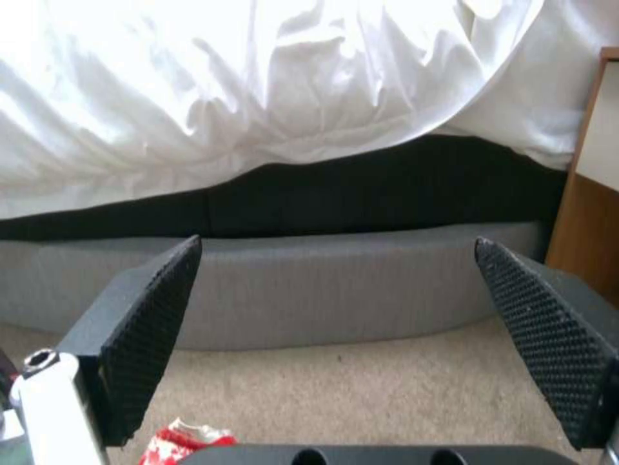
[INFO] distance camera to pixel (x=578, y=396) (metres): 0.079
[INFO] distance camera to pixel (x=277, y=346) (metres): 0.543
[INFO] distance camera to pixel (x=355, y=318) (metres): 0.520
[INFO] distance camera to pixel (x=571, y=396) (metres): 0.081
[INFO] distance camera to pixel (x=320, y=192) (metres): 0.486
